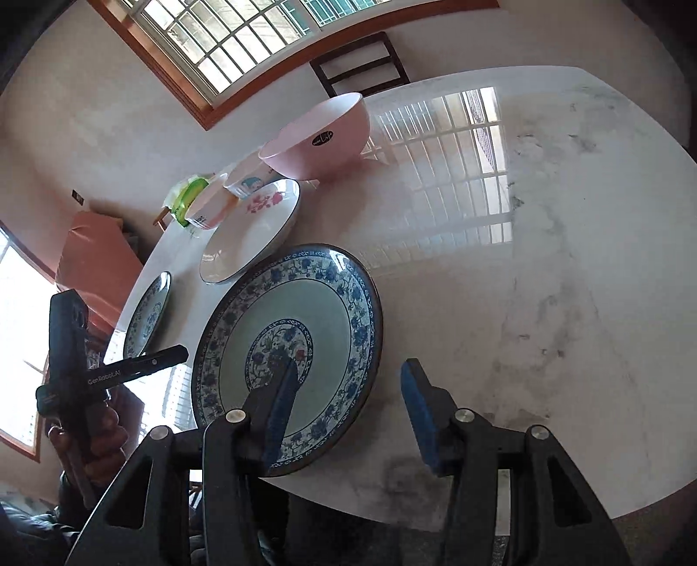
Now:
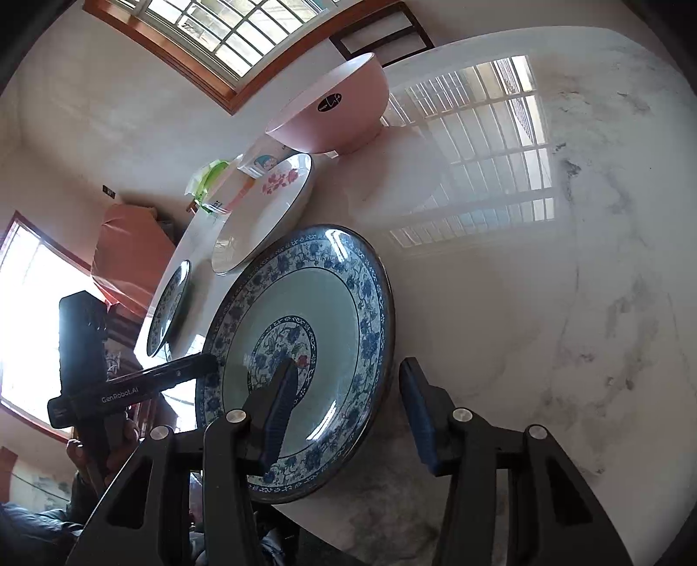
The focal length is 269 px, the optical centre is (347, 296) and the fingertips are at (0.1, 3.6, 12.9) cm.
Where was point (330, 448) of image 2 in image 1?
[334, 417]
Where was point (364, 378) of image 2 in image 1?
[358, 360]
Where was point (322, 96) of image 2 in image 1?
[317, 132]
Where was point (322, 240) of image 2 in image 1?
[314, 257]
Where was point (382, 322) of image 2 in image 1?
[371, 317]
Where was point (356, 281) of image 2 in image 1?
[346, 289]
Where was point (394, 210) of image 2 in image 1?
[372, 231]
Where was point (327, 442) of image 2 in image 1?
[330, 414]
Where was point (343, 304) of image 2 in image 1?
[334, 307]
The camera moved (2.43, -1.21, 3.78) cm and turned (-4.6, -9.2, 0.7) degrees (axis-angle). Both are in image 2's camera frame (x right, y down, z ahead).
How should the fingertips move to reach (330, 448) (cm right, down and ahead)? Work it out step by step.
Match in image 1: (334, 417)
Lens distortion: too large to triangulate
Estimated depth ~ 11.0 cm
Right of the camera ~ -0.8 cm
Down from the camera ~ 7.0 cm
Offset = (right, down, depth) - fingertips = (-0.8, 7.0, 11.0) - (0.1, 3.6, 12.9) = (-0.9, 3.4, -1.9) cm
Between the fingers? no
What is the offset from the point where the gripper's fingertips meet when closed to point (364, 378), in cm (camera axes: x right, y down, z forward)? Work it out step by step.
Match in image 1: (358, 360)
Lens distortion: small
With the camera's turn undone = (358, 360) rotated by (4.6, 9.2, -0.7) degrees = (402, 338)
Shift in y = 338 - 378 = -40 px
Pixels from centre = 338 - 296 = 42 px
Depth = (focal length * move down - pixels from centre * move ahead) / shift = (269 * (-1.21) - 42 * 3.78) / (-40) = (-325.49 - 158.76) / (-40) = -484.25 / (-40) = 12.1 cm
Right of the camera ~ 0.8 cm
Down from the camera ~ 3.9 cm
Offset = (right, down, depth) - fingertips = (0.8, 3.9, 12.1) - (0.1, 3.6, 12.9) = (0.7, 0.3, -0.8) cm
Between the fingers? yes
